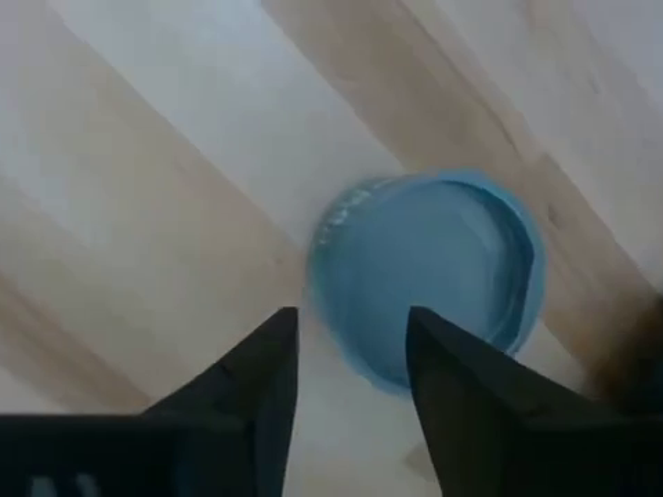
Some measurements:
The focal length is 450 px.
distance camera the surface at <0, 250>
Round it.
Somewhere near 12 cm.
Which one is closer to the lens, the flat blue-topped tin at pixel <430, 276> or the surface at <162, 449>, in this image?
The surface at <162, 449>.
Is it the surface at <206, 22> or the surface at <256, 457> that's farther from the camera?
The surface at <206, 22> sits farther back.
what's the real distance the surface at <162, 449> to the flat blue-topped tin at pixel <430, 276>
Round it.
Roughly 13 cm.
In this picture, how far from the camera is the surface at <336, 57>? Round it.
It's 14 cm away.
distance the surface at <37, 164> and the surface at <54, 305>
Round it.
Roughly 4 cm.
Quick check: how far is the surface at <206, 22> from the surface at <336, 57>? Round it.
Around 4 cm.
Distance of the surface at <37, 164> from the lens? Round it.
It's 13 cm away.
